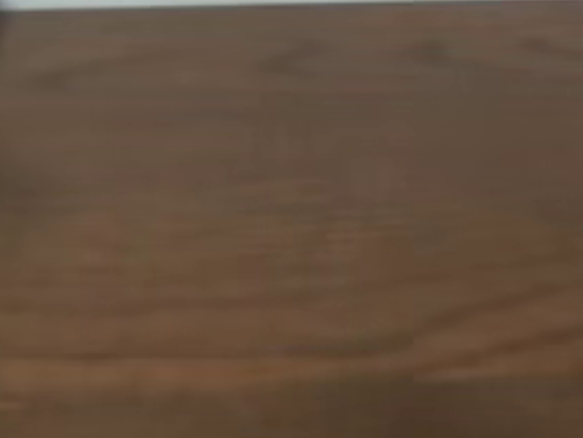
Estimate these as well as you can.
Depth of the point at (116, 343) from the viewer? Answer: 34.5 cm
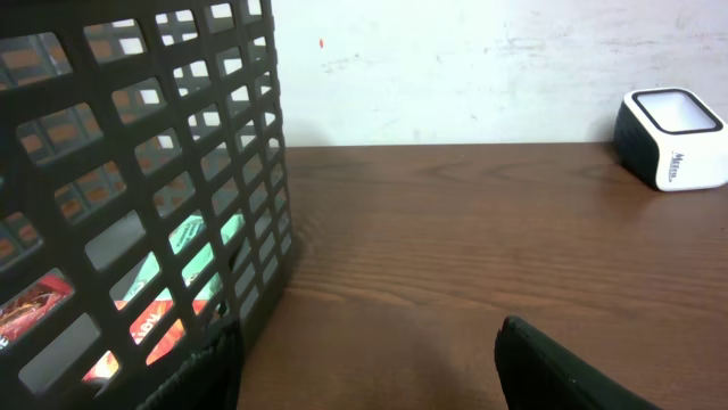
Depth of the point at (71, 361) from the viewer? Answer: 13.7 cm
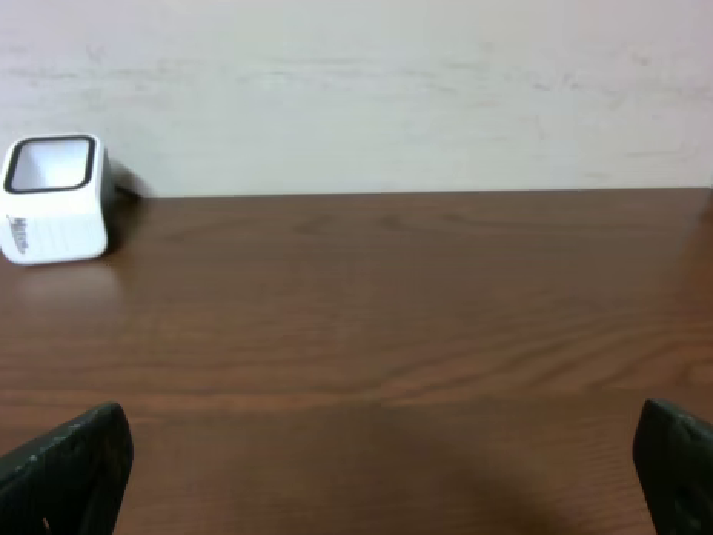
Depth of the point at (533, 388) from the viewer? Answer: 32.9 cm
